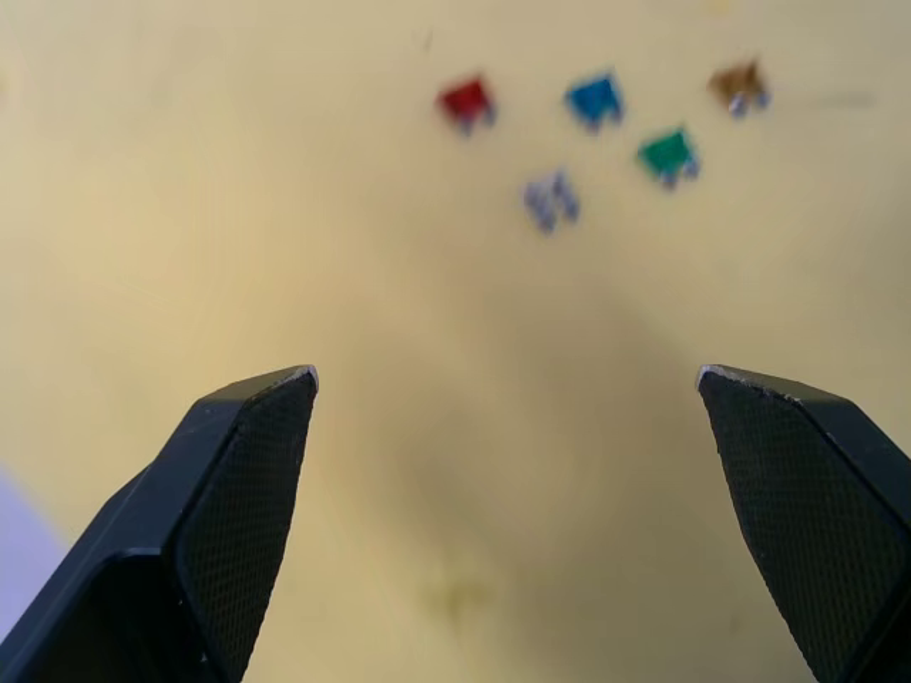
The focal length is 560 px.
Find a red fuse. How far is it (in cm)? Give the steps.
Position in the image: (466, 103)
Edge pixels: (451, 114), (488, 98)
Apparent span = sqrt((488 - 451)**2 + (114 - 98)**2) = 40 px
Real span ~ 1.6 cm
Distance from the camera = focal length * real span / apparent span = 560 * 1.6 / 40 = 22.4 cm
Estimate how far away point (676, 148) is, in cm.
20.1
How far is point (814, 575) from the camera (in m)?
0.070
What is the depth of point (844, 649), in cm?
6.5
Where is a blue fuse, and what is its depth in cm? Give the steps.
Position in the image: (595, 100)
Edge pixels: (575, 112), (619, 95)
Apparent span = sqrt((619 - 575)**2 + (112 - 95)**2) = 47 px
Real span ~ 1.8 cm
Distance from the camera = focal length * real span / apparent span = 560 * 1.8 / 47 = 21.4 cm
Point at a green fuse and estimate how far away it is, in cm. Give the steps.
Position in the image: (669, 157)
Edge pixels: (650, 169), (692, 151)
Apparent span = sqrt((692 - 650)**2 + (169 - 151)**2) = 46 px
Real span ~ 1.7 cm
Distance from the camera = focal length * real span / apparent span = 560 * 1.7 / 46 = 20.7 cm
